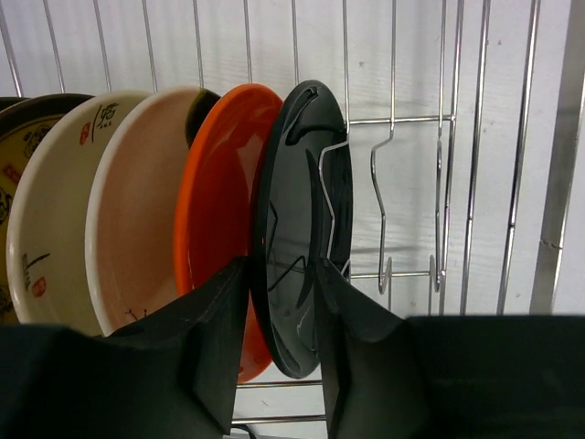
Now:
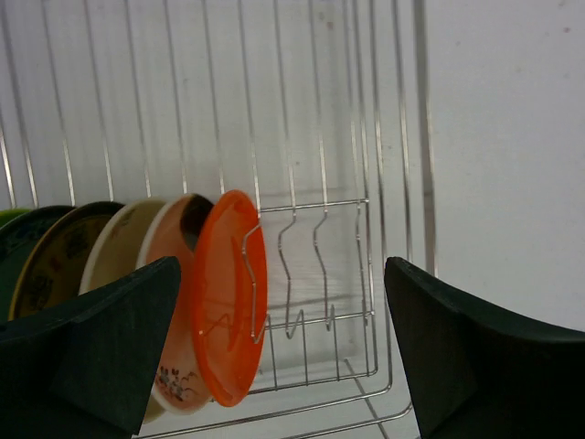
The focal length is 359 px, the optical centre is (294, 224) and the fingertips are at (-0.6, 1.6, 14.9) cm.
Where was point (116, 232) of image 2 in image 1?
[90, 136]
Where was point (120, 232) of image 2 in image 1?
[95, 136]
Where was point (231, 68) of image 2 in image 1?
out of view
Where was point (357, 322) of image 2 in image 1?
[422, 282]
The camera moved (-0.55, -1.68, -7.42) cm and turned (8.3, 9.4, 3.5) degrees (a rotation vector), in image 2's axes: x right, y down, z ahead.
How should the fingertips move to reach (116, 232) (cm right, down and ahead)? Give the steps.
In image 1: (90, 136)
Lens distortion: small
With the camera's turn undone = (90, 136) rotated by (-8.3, -9.4, -3.5) degrees = (5, 198)
Disparity in x = 5 - 116 = -111 px
Pixels from centre = 5 - 294 = -289 px
Depth = (focal length × move right - pixels from centre × move ahead) / disparity = (359 × (-0.55) - (-289) × (-7.42)) / (-111) = (-197.45 - 2144.38) / (-111) = -2341.83 / (-111) = 21.1 cm
Right of the camera = (x - centre x) × depth / focal length = (116 - 294) × 21.1 / 359 = -10.5 cm
Down from the camera = (y - centre y) × depth / focal length = (232 - 224) × 21.1 / 359 = 0.5 cm
Offset = (right, down, depth) - fingertips = (-10.5, 0.5, 21.1) - (-0.6, 1.6, 14.9) = (-9.9, -1.1, 6.2) cm
Between the fingers? no
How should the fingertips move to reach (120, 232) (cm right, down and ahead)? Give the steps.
In image 1: (95, 136)
Lens distortion: small
With the camera's turn undone = (95, 136) rotated by (-8.3, -9.4, -3.5) degrees = (12, 198)
Disparity in x = 12 - 120 = -108 px
Pixels from centre = 12 - 294 = -282 px
Depth = (focal length × move right - pixels from centre × move ahead) / disparity = (359 × (-0.55) - (-282) × (-7.42)) / (-108) = (-197.45 - 2092.44) / (-108) = -2289.89 / (-108) = 21.2 cm
Right of the camera = (x - centre x) × depth / focal length = (120 - 294) × 21.2 / 359 = -10.3 cm
Down from the camera = (y - centre y) × depth / focal length = (232 - 224) × 21.2 / 359 = 0.5 cm
Offset = (right, down, depth) - fingertips = (-10.3, 0.5, 21.2) - (-0.6, 1.6, 14.9) = (-9.7, -1.1, 6.3) cm
Between the fingers? no
